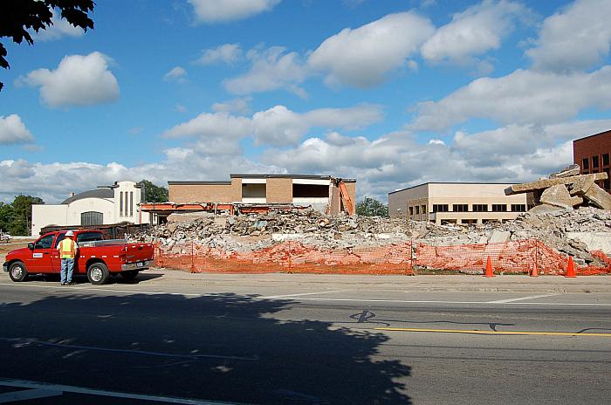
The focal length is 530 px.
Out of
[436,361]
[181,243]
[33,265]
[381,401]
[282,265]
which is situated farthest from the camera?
[181,243]

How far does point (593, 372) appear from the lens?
6.65 metres

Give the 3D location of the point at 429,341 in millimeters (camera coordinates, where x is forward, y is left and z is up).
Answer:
(8484, -1977, -2229)

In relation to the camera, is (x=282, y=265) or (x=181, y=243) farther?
(x=181, y=243)

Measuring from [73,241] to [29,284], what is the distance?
101 inches

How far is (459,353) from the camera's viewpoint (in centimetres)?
772

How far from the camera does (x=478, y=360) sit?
23.8 feet

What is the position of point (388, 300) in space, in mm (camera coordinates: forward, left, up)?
(13570, -2134, -2514)

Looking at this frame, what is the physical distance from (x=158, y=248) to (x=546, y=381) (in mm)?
21390

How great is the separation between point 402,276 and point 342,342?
1153 centimetres

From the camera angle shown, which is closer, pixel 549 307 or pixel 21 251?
pixel 549 307

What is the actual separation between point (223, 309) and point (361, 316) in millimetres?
3242

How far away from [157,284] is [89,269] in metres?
2.34

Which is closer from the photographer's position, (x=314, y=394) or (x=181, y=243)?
(x=314, y=394)

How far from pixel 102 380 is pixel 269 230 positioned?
27.2 metres

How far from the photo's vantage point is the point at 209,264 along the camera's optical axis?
2388cm

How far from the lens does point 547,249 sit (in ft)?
70.7

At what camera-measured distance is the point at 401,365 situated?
23.1 ft

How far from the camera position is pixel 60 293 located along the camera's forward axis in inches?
608

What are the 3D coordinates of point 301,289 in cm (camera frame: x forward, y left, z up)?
(1658, 12, -272)

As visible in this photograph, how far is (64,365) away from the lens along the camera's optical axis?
7.23 metres

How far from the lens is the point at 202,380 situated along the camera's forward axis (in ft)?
21.0

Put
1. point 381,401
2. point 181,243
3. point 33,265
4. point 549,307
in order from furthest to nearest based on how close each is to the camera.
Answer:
1. point 181,243
2. point 33,265
3. point 549,307
4. point 381,401
